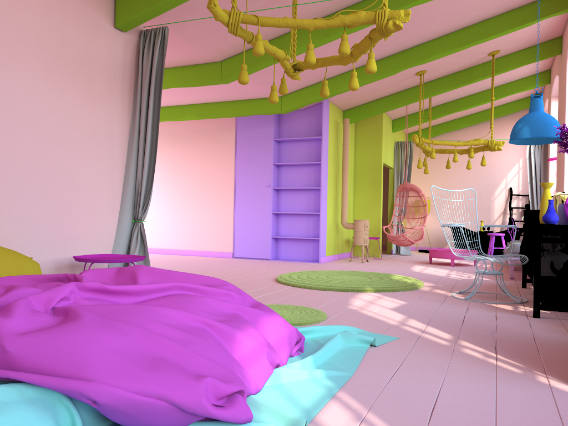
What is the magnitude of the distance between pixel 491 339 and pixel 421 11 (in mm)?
4742

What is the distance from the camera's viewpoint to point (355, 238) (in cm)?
953

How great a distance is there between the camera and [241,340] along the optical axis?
7.71 ft

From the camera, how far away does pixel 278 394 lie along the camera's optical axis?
2.27 m

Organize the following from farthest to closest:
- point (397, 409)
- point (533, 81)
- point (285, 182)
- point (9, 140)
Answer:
point (533, 81) → point (285, 182) → point (9, 140) → point (397, 409)

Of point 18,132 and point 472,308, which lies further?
point 472,308

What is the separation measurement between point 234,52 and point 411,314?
4160 millimetres

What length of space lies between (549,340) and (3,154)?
4263 mm

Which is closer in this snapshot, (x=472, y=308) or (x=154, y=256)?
(x=472, y=308)

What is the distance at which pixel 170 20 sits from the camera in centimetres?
542

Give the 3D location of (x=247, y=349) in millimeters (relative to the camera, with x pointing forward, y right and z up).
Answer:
(2348, -173, -626)

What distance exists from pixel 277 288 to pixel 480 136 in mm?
9536

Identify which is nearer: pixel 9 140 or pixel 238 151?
pixel 9 140

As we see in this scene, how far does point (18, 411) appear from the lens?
1548 millimetres

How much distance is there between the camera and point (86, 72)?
14.9ft

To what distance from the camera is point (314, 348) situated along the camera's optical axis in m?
3.09

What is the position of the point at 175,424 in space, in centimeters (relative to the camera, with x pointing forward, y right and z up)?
(175, -39, -73)

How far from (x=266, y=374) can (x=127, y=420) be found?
79cm

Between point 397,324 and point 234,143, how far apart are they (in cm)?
666

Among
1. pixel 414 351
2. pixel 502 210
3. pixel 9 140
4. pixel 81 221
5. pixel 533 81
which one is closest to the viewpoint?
pixel 414 351

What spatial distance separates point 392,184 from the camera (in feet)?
39.7

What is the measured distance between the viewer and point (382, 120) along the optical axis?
427 inches

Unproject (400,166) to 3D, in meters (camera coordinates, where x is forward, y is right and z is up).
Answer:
(12.02, 2.85, 1.27)
